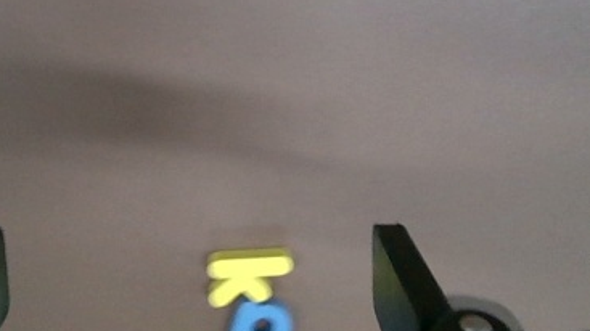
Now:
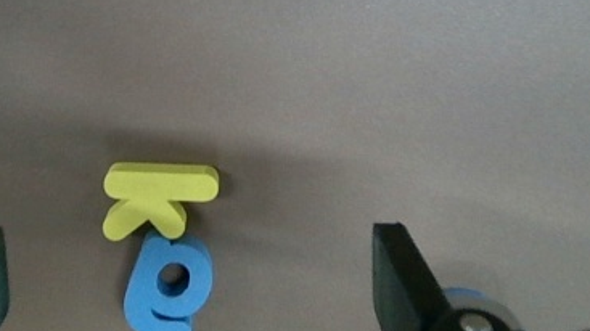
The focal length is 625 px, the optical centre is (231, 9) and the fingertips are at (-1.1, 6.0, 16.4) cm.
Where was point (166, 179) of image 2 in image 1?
[254, 262]
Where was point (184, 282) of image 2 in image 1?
[271, 330]
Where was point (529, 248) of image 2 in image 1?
[524, 273]
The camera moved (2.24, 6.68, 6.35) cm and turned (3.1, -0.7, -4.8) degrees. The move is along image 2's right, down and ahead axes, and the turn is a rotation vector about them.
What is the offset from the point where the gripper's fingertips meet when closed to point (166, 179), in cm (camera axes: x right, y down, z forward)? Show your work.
Match in image 1: (254, 262)
Lens distortion: small
Without the rotation = (254, 262) rotated by (-3.1, 0.7, 4.8) degrees = (239, 304)
Disparity in y = 304 − 179 = 125 px
Pixels from centre = 304 − 9 = 295 px
Depth = (focal length × move down − pixels from centre × move ahead) ÷ disparity = (625 × 6.68 − 295 × 6.35) ÷ 125 = (4175 − 1873.25) ÷ 125 = 2301.75 ÷ 125 = 18.4 cm
Right of the camera = (x − centre x) × depth ÷ focal length = (166 − 231) × 18.4 ÷ 625 = -1.9 cm
Down from the camera = (y − centre y) × depth ÷ focal length = (179 − 9) × 18.4 ÷ 625 = 5.0 cm
From the fingertips = (right, down, depth) − fingertips = (-1.9, 5.0, 18.4) − (-1.1, 6.0, 16.4) = (-0.8, -1.0, 2.0) cm
If I closed now, would that point be between the fingertips? no
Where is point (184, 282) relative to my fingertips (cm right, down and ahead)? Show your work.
Match in image 1: (271, 330)
Lens distortion: small
Without the rotation = (271, 330) rotated by (-3.1, 0.7, 4.8) degrees = (251, 377)
Disparity in y = 377 − 282 = 95 px
Pixels from centre = 377 − 9 = 368 px
Depth = (focal length × move down − pixels from centre × move ahead) ÷ disparity = (625 × 6.68 − 368 × 6.35) ÷ 95 = (4175 − 2336.8) ÷ 95 = 1838.2 ÷ 95 = 19.3 cm
Right of the camera = (x − centre x) × depth ÷ focal length = (184 − 231) × 19.3 ÷ 625 = -1.5 cm
Down from the camera = (y − centre y) × depth ÷ focal length = (282 − 9) × 19.3 ÷ 625 = 8.4 cm
From the fingertips = (right, down, depth) − fingertips = (-1.5, 8.4, 19.3) − (-1.1, 6.0, 16.4) = (-0.4, 2.4, 2.9) cm
If I closed now, would that point be between the fingertips? no
